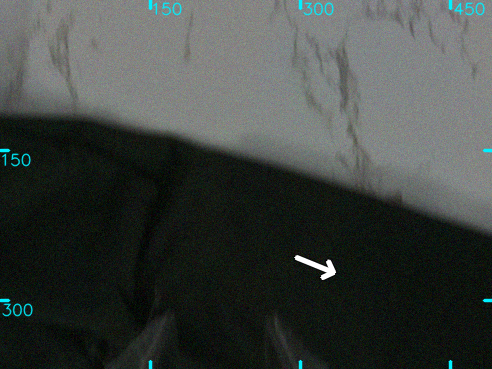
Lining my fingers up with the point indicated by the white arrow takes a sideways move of 1.9 inches right.
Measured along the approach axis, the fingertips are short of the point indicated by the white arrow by 2.3 inches.
